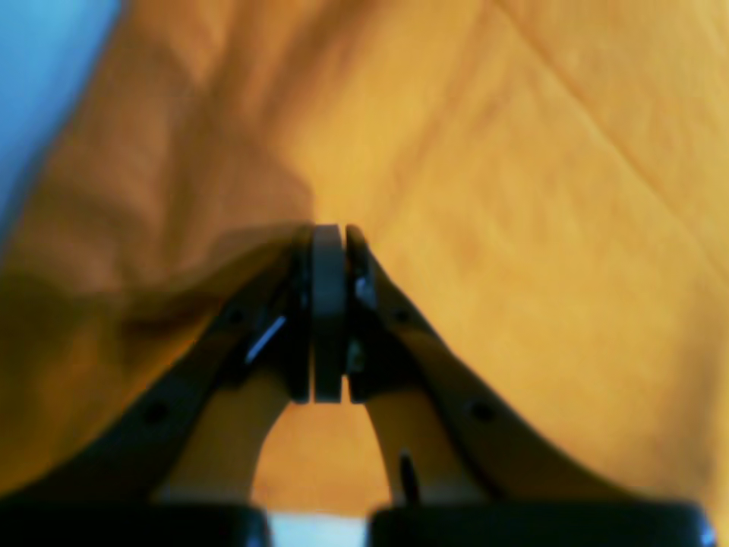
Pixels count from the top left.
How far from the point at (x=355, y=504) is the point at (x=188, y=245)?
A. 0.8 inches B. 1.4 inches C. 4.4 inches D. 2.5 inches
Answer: C. 4.4 inches
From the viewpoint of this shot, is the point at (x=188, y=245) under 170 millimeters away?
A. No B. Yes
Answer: B. Yes
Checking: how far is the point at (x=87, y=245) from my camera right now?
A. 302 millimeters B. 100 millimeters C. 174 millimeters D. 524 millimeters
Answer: B. 100 millimeters
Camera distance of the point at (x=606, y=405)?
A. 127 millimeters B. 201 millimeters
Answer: B. 201 millimeters
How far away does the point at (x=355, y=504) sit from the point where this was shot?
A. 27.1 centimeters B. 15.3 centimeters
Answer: B. 15.3 centimeters
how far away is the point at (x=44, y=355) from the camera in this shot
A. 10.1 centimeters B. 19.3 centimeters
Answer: A. 10.1 centimeters
